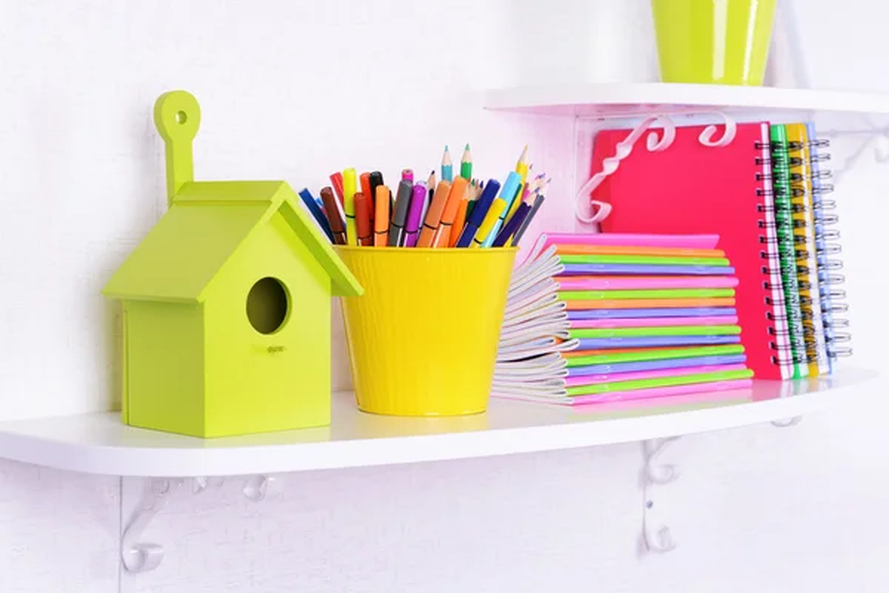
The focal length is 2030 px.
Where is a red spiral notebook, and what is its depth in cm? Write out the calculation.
Pixel: (711, 209)
Endpoints: (626, 129), (791, 375)
Span in the image = sqrt((791 - 626)^2 + (375 - 129)^2) = 296 px
Actual span: about 25.2 cm
Depth = focal length * actual span / span in the image = 2030 * 25.2 / 296 = 172.8 cm
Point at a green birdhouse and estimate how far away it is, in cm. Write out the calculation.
Pixel: (227, 304)
Endpoints: (188, 94), (239, 432)
Span in the image = sqrt((239 - 188)^2 + (432 - 94)^2) = 342 px
Actual span: about 23.2 cm
Depth = focal length * actual span / span in the image = 2030 * 23.2 / 342 = 137.7 cm
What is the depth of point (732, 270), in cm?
168.2
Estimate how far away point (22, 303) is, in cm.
139.9
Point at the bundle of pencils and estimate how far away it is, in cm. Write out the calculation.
Pixel: (430, 206)
Endpoints: (311, 212), (543, 200)
Span in the image = sqrt((543 - 311)^2 + (212 - 200)^2) = 232 px
Actual span: about 16.7 cm
Depth = focal length * actual span / span in the image = 2030 * 16.7 / 232 = 146.1 cm
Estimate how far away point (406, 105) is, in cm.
162.3
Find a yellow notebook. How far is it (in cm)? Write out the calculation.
Pixel: (806, 248)
Endpoints: (797, 123), (815, 375)
Span in the image = sqrt((815 - 797)^2 + (375 - 123)^2) = 253 px
Actual span: about 21.3 cm
Depth = focal length * actual span / span in the image = 2030 * 21.3 / 253 = 170.9 cm
